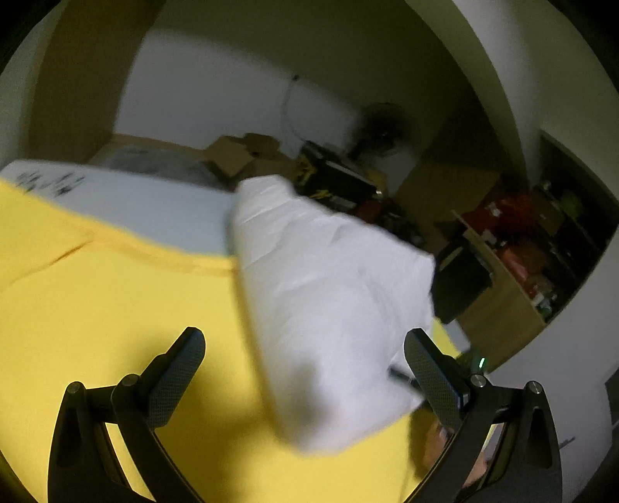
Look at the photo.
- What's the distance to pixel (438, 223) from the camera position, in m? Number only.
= 1.98
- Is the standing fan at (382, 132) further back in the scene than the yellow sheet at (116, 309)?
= yes
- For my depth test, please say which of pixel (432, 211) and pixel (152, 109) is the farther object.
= pixel (432, 211)
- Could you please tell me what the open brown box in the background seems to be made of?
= It looks like cardboard.
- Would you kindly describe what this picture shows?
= A wide-angle view past two black gripper fingers shows a puffy white item lying on a yellow sheet, with boxes, a fan and cluttered shelves in the background.
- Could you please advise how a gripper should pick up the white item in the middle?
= Pinch a fold gently and lift slowly.
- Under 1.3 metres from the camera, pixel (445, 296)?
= yes
